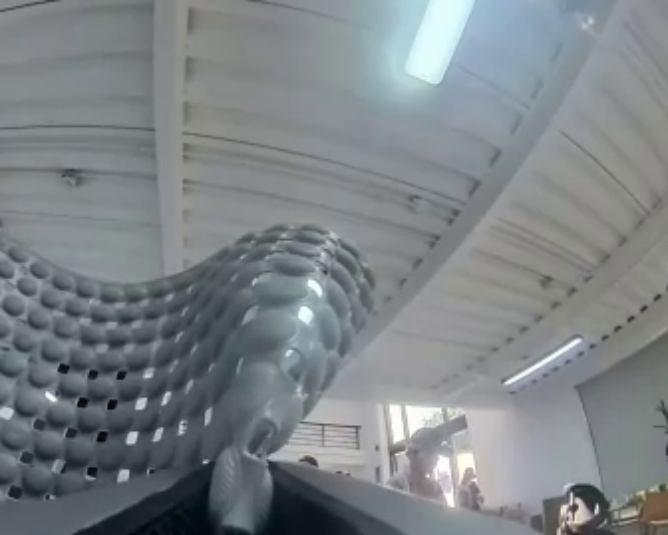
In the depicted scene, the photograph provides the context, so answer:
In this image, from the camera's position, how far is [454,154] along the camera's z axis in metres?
1.81

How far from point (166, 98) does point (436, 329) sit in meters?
3.08

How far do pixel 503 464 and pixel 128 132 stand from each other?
21.688 feet

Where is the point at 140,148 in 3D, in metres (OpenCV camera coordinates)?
(-1.065, -0.741, 1.470)

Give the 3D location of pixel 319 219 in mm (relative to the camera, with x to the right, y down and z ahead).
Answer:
(-94, -321, 2054)

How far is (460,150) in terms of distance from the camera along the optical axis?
5.896ft

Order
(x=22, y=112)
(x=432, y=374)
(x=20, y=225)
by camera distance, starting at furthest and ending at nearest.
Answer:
1. (x=432, y=374)
2. (x=20, y=225)
3. (x=22, y=112)

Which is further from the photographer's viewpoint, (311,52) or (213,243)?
(213,243)

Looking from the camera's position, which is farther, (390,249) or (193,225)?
(390,249)

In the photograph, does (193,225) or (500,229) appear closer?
(193,225)

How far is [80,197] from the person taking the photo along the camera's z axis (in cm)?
157.6

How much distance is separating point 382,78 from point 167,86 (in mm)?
1028

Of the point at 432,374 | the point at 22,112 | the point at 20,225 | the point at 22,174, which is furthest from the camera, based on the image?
the point at 432,374

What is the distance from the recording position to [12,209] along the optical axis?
1.46 metres

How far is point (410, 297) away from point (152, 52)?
233.8 cm

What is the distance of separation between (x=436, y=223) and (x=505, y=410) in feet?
14.73

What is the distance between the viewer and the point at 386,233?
2.20 meters

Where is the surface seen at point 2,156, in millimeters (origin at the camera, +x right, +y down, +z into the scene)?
(-2051, -868, 1185)

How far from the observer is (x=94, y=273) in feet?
6.84

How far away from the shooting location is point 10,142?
115.5cm

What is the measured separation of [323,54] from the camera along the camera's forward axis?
53.36 inches

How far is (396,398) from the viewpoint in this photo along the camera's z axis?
4.11 m

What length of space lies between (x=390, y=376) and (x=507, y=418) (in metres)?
2.67
